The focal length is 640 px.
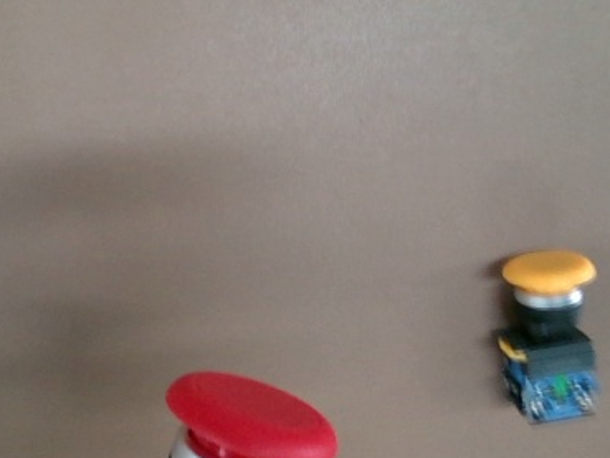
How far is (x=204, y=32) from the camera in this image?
11.01 inches

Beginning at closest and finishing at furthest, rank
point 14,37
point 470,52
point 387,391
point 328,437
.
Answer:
point 328,437, point 14,37, point 470,52, point 387,391

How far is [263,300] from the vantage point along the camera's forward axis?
30.3cm

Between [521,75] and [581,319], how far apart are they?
121mm

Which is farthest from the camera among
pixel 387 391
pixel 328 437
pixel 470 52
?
pixel 387 391

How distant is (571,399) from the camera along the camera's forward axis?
0.989ft

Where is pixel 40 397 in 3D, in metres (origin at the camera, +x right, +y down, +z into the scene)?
(-0.131, 0.083, 0.299)

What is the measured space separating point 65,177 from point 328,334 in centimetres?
14.3

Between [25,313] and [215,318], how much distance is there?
0.298 ft

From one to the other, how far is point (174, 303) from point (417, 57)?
0.510 feet

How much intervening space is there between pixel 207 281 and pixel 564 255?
16.5 cm

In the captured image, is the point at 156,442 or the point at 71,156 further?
the point at 156,442

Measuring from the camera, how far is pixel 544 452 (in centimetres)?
33.3

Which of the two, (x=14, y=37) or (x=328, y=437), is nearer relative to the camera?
(x=328, y=437)

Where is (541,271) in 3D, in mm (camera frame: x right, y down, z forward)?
(105, 20, 294)

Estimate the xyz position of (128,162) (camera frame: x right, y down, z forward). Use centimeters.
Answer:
(-7.9, -2.9, 28.5)

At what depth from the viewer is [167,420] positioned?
0.309 meters

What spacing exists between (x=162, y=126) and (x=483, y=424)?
216 millimetres

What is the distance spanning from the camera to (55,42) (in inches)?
10.76

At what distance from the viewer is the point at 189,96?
284 millimetres

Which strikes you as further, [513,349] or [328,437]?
[513,349]

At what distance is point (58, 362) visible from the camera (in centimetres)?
29.8

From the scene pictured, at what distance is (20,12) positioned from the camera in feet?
0.885
